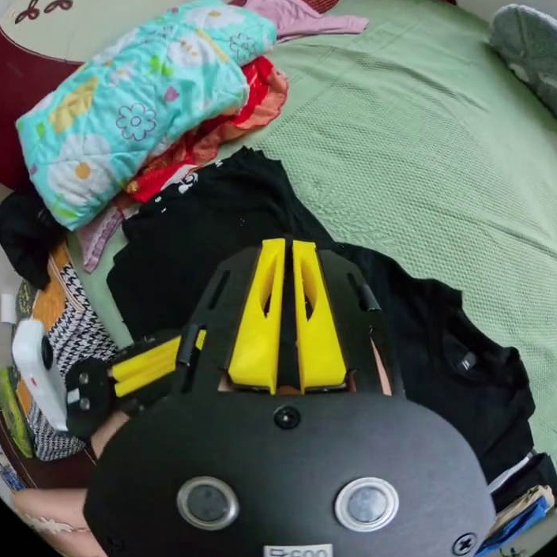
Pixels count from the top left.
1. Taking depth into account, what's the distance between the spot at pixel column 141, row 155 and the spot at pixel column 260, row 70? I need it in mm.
281 millimeters.
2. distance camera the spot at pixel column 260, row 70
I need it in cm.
30.4 centimeters.
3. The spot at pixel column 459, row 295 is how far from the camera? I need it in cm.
20.3 centimeters.
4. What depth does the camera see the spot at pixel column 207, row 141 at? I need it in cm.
31.0 centimeters.
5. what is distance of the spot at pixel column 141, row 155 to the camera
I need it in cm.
25.3 centimeters.
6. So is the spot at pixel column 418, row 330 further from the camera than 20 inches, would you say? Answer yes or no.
No.
